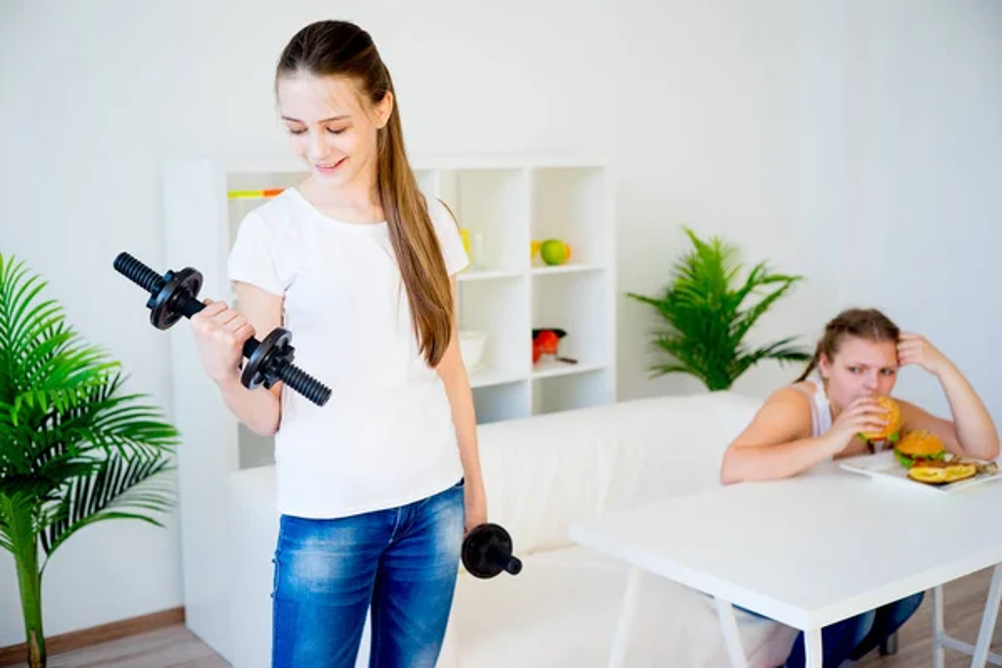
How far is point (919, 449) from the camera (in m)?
2.88
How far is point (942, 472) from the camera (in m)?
2.77
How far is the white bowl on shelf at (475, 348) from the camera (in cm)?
403.9
